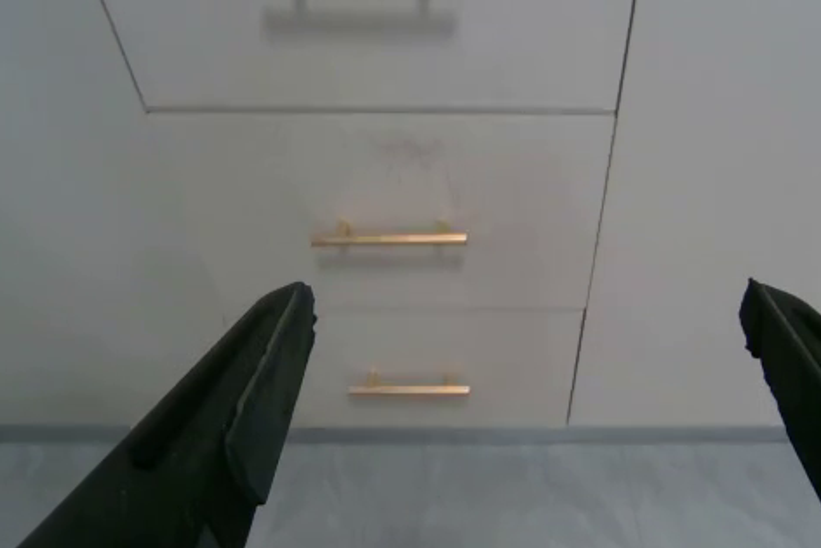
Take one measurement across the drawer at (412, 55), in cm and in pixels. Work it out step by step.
Real span ≈ 37.3 cm
Edge pixels: (127, 55), (621, 55)
Span in pixels = 621 − 127 = 494 px
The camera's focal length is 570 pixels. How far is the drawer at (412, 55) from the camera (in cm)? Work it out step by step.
Depth = focal length × real span ÷ span in pixels = 570 × 37.3 ÷ 494 = 43.0 cm
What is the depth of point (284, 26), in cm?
41.4
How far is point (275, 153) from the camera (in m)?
0.481
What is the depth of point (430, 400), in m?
0.698
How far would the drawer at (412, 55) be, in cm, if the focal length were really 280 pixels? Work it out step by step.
Depth = focal length × real span ÷ span in pixels = 280 × 37.3 ÷ 494 = 21.1 cm
